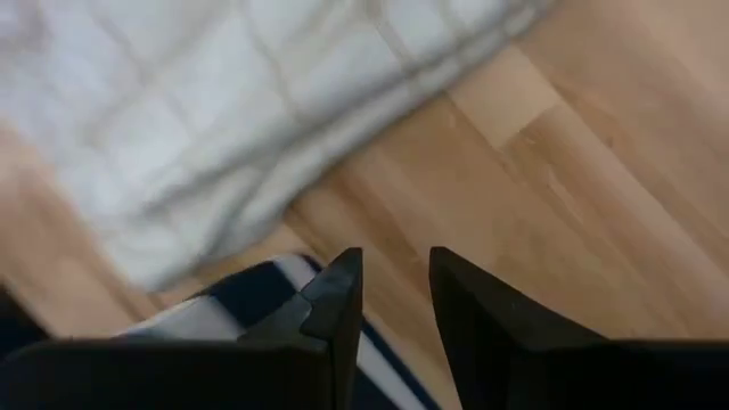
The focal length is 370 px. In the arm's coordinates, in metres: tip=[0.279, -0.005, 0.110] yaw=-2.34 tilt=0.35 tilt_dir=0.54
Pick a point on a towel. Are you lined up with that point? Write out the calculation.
Towel: pixel (171, 125)
Where the gripper would land: (448, 186)
Error right in the picture ≈ -0.182 m
Error up in the picture ≈ 0.033 m
Picture right, in the arm's axes = (cos(yaw), sin(yaw)) = (cos(-2.34), sin(-2.34)) = (-0.696, -0.718)
Picture up, in the arm's axes = (-sin(yaw), cos(yaw)) = (0.718, -0.696)
Move = error right × picture right + error up × picture up = -0.182 × (-0.696, -0.718) + 0.033 × (0.718, -0.696) = (0.150, 0.108) m
Goal = tip + move = (0.279, -0.005) + (0.150, 0.108) = (0.429, 0.103) m
Length of the move = √(0.150² + 0.108²) = 0.185 m
Lined up (within 0.02 m)? 0.185 ≥ 0.02, so no
